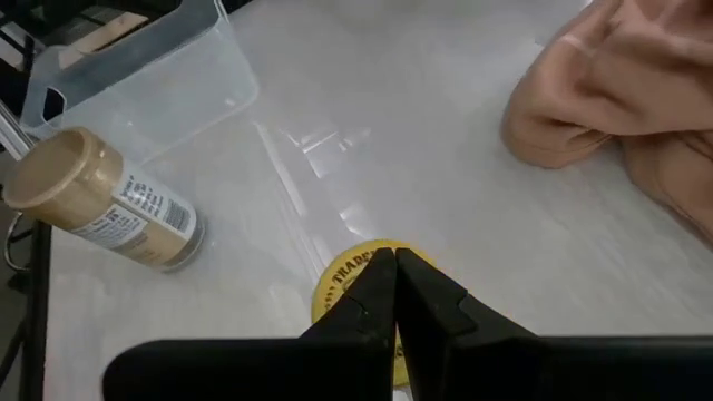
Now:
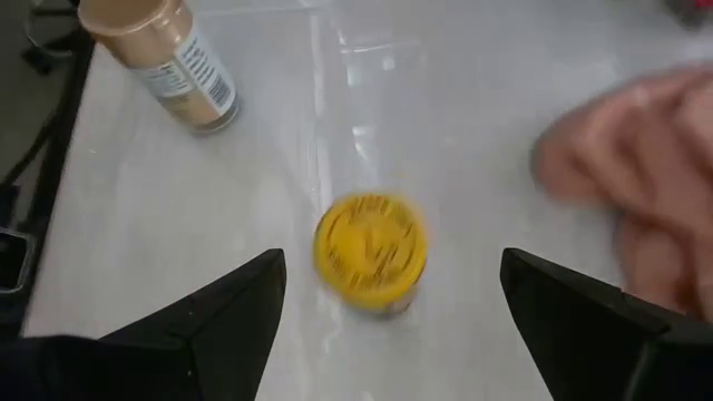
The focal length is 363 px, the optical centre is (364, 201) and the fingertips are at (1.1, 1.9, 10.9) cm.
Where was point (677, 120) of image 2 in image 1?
[619, 38]
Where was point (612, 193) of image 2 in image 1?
[599, 128]
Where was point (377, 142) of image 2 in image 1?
[365, 212]
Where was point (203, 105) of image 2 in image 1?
[164, 236]
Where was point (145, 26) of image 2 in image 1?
[72, 180]
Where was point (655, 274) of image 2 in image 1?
[695, 185]
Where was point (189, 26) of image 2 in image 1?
[121, 164]
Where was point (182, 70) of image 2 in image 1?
[128, 209]
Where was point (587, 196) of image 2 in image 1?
[578, 146]
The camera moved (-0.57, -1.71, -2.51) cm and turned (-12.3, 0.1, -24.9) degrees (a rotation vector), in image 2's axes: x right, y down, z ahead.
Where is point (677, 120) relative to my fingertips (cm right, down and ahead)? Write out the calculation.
In image 1: (619, 38)
Lens distortion: small
With the camera's turn undone = (619, 38) rotated by (12.3, -0.1, 24.9) degrees = (708, 78)
Parallax in y = 78 − 120 = -42 px
Pixels from centre = 78 − 201 = -123 px
Depth = (focal length × move down − pixels from centre × move ahead) ÷ parallax = (363 × (-1.71) − (-123) × (-2.51)) ÷ (-42) = (-620.73 − 308.73) ÷ (-42) = -929.46 ÷ (-42) = 22.1 cm
Right of the camera ≈ 19.4 cm
Down from the camera ≈ -5.0 cm
From the fingertips = (right, down, depth) − fingertips = (19.4, -5.0, 22.1) − (1.1, 1.9, 10.9) = (18.3, -6.9, 11.2) cm
Between the fingers? no
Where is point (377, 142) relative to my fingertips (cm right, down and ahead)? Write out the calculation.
In image 1: (365, 212)
Lens distortion: small
With the camera's turn undone = (365, 212) rotated by (12.3, -0.1, 24.9) degrees = (377, 135)
Parallax in y = 135 − 142 = -7 px, too small to triangulate
Depth ≈ 29.6 cm
Right of the camera = (x − centre x) × depth ÷ focal length = (377 − 364) × 29.6 ÷ 363 = 1.1 cm
Down from the camera = (y − centre y) × depth ÷ focal length = (142 − 201) × 29.6 ÷ 363 = -4.8 cm
From the fingertips = (right, down, depth) − fingertips = (1.1, -4.8, 29.6) − (1.1, 1.9, 10.9) = (0.0, -6.7, 18.7) cm
Between the fingers? no
